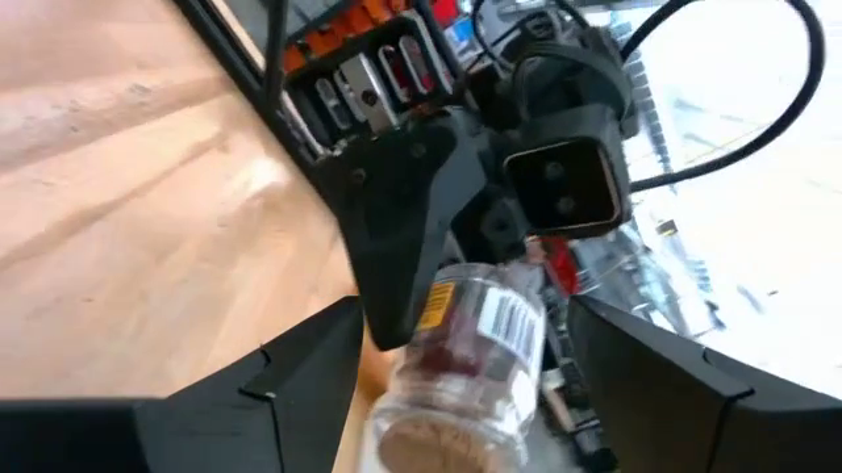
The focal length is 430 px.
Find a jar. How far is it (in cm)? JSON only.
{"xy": [463, 354], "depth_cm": 10.9}
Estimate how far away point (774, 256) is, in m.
3.880
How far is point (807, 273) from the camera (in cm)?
362.2
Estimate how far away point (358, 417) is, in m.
0.453
